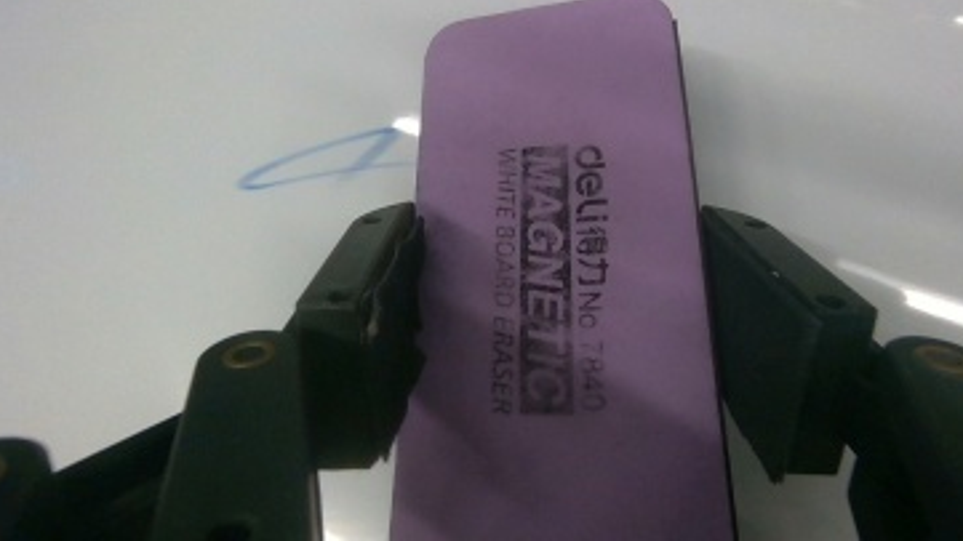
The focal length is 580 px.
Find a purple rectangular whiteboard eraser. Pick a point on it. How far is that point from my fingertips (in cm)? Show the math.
Where the fingertips would meet: pixel (543, 254), depth ~ 11.2 cm
Purple rectangular whiteboard eraser: pixel (558, 443), depth ~ 7.8 cm
Forward = object depth - fingertip depth = 7.8 - 11.2 = -3.4 cm
Right of the fingertips ~ -0.1 cm
Down from the fingertips ~ 2.4 cm
Distance = sqrt(forward**2 + right**2 + down**2) = sqrt((-3.4)**2 + (-0.1)**2 + 2.4**2) = 4.2 cm
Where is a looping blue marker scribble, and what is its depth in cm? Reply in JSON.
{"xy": [382, 137], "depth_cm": 14.9}
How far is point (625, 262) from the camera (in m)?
0.084
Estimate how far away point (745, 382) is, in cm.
7.7
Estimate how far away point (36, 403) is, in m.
0.145
